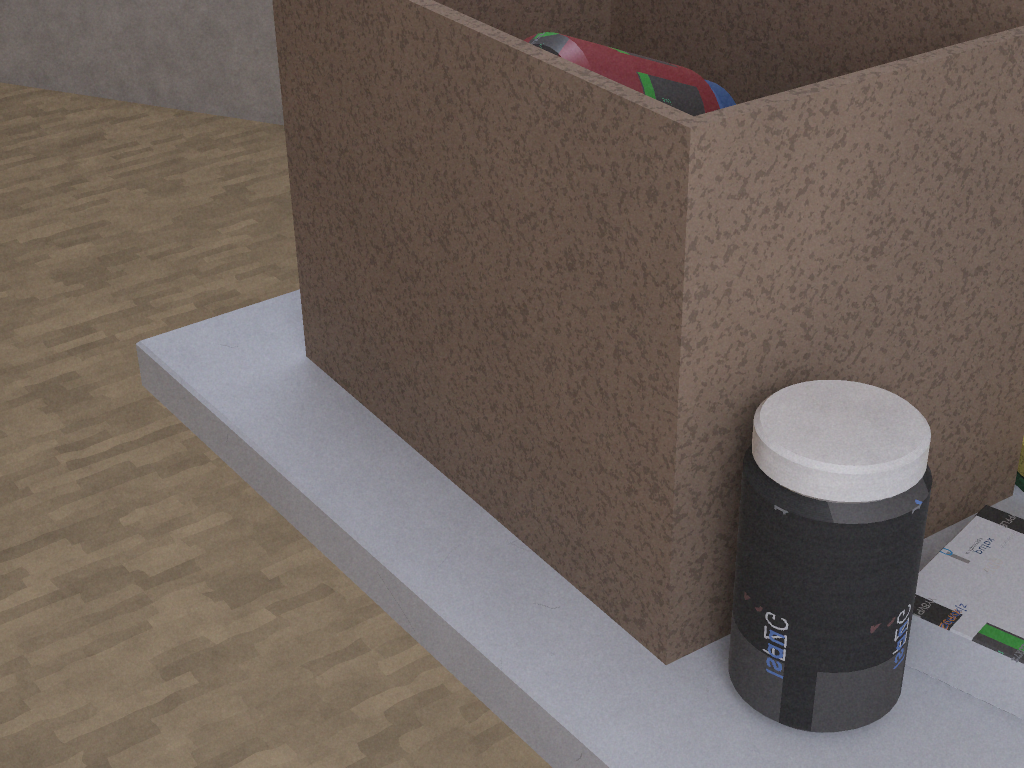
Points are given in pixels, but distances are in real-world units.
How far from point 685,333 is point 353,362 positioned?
276mm

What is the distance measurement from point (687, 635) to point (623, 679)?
0.100 feet

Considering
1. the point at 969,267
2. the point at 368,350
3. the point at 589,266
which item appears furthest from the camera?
the point at 368,350

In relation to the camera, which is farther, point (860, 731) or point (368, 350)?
point (368, 350)

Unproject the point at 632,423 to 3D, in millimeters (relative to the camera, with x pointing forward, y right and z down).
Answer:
(564, 44, 14)

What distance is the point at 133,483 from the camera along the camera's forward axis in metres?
2.35

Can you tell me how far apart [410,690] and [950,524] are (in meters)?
1.35

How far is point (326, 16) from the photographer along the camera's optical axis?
673 millimetres

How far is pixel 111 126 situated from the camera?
3669 mm

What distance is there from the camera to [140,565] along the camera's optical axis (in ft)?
7.13

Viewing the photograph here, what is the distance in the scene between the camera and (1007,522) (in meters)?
0.63

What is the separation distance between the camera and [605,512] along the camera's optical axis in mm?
600

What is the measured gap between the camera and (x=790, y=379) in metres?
0.57

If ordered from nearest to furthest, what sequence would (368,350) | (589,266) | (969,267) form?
(589,266) < (969,267) < (368,350)

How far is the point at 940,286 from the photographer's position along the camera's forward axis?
594 millimetres

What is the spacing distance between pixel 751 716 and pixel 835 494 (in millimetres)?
110

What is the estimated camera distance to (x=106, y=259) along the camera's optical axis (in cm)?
303.7

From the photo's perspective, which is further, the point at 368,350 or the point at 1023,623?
the point at 368,350

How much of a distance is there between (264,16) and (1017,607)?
318.7cm

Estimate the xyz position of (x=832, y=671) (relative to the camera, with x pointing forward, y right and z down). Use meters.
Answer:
(0.540, 0.113, 0.101)

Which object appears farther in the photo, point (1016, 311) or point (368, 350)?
point (368, 350)

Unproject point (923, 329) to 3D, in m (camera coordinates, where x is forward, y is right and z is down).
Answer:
(0.600, 0.161, -0.021)

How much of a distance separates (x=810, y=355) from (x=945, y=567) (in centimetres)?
10.9
